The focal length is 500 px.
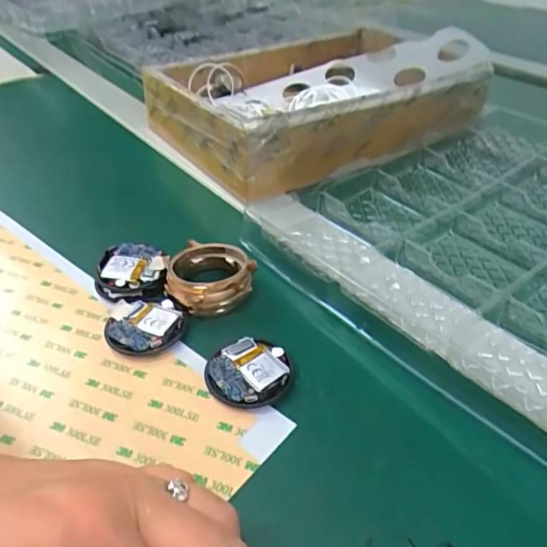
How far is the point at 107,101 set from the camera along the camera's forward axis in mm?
600

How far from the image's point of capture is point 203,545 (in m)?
0.146

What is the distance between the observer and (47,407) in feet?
0.773

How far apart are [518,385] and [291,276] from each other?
13.6cm

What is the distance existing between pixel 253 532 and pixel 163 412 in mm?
69

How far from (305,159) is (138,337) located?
194 millimetres

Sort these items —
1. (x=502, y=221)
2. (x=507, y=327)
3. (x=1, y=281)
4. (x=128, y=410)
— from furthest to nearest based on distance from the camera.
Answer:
(x=502, y=221) → (x=1, y=281) → (x=507, y=327) → (x=128, y=410)

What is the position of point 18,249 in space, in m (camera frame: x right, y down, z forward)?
(-0.171, -0.016, 0.332)

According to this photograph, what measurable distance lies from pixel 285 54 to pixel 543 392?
0.435 metres

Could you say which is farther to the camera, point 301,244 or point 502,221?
point 502,221

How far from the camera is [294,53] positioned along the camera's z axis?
538mm

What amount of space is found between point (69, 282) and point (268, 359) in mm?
139

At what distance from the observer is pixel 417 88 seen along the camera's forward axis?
16.26 inches

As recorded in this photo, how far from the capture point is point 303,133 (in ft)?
1.191

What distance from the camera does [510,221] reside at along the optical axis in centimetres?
36.4

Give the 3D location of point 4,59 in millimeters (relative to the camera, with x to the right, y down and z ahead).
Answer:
(-378, -302, 699)

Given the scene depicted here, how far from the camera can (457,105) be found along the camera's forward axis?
462 mm

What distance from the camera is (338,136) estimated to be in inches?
15.10

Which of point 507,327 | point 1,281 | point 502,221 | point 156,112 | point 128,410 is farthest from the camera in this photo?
point 156,112

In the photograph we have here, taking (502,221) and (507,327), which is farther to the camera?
(502,221)

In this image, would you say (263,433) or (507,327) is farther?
(507,327)

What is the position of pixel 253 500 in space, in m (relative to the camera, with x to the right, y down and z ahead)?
(-0.008, 0.092, 0.200)

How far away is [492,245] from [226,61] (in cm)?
32.3
